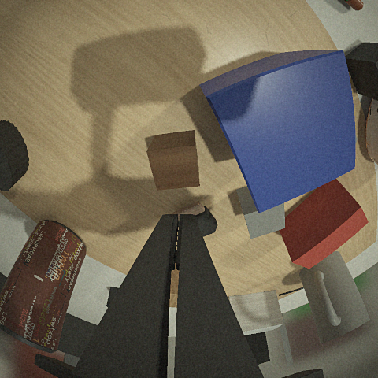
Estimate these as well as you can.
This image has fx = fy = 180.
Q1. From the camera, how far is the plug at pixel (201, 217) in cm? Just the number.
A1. 13.2

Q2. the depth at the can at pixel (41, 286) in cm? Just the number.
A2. 10.1

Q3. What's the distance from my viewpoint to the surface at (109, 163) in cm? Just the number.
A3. 11.6

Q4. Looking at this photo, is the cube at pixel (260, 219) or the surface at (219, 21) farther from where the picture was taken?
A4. cube at pixel (260, 219)

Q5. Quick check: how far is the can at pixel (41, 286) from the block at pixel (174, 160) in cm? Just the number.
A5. 14.7

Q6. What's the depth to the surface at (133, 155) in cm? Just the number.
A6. 11.3

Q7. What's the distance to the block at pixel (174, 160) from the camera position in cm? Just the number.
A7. 8.9

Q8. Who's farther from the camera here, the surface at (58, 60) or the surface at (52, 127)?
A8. surface at (52, 127)

